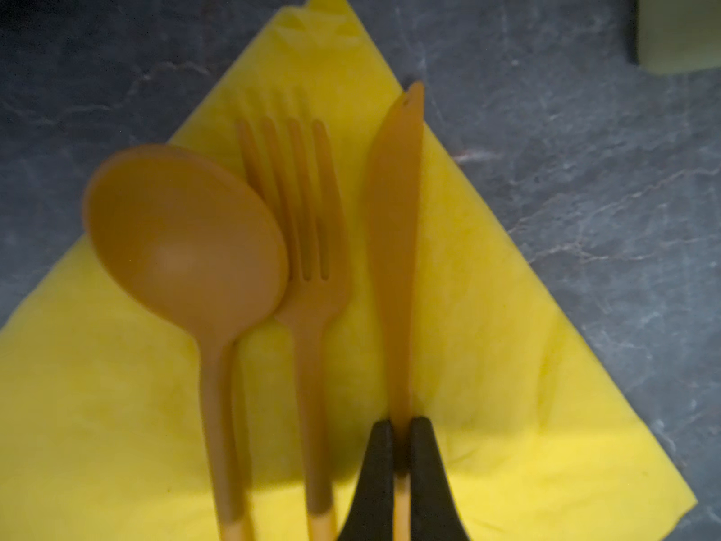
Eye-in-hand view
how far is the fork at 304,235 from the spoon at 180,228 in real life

2.7 centimetres

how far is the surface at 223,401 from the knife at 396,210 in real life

6.9 centimetres

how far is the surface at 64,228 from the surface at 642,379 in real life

17.6 centimetres

